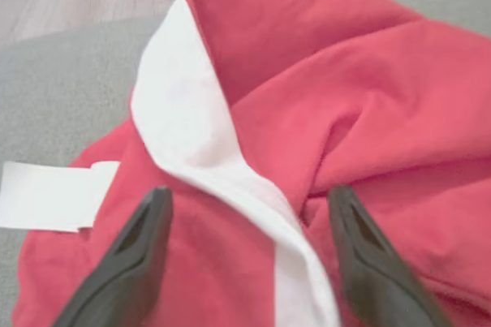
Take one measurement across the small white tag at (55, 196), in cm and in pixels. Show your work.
True size ≈ 2.4 cm
Opposite edges: (55, 167), (55, 230)
Size in the image = 230 - 167 = 63 px
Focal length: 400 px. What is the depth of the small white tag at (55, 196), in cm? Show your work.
Depth = focal length × true size / size in the image = 400 × 2.4 / 63 = 15.2 cm
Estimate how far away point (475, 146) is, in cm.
11.4
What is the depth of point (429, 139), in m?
0.117
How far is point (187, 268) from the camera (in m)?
0.110
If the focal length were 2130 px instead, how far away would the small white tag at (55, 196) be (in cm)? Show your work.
Depth = focal length × true size / size in the image = 2130 × 2.4 / 63 = 81.1 cm
